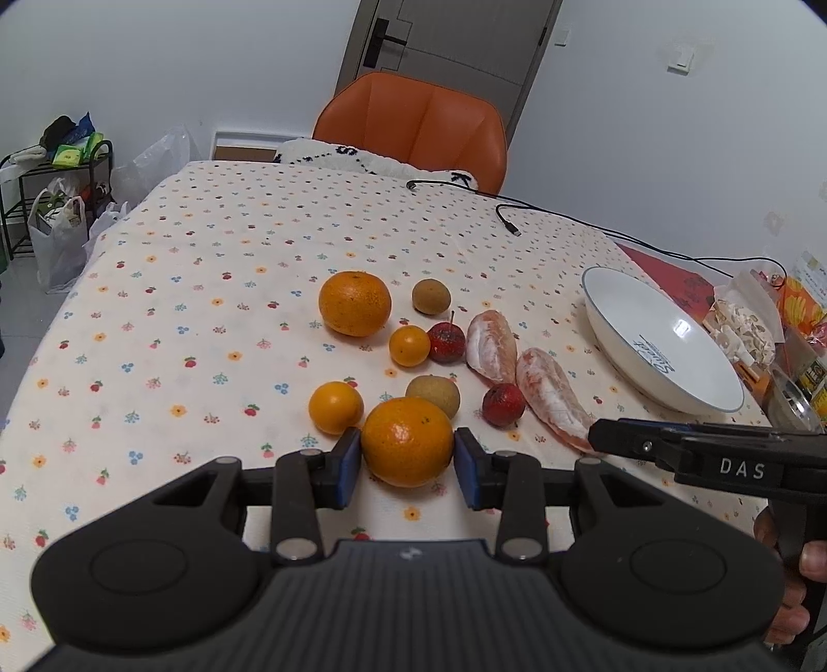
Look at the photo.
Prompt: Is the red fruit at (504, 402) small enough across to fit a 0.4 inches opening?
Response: No

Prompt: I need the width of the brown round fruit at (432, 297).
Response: Approximately 1.1 inches

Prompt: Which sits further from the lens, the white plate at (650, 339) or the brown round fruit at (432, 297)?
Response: The white plate

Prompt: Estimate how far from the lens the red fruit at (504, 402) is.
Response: Approximately 7.9 inches

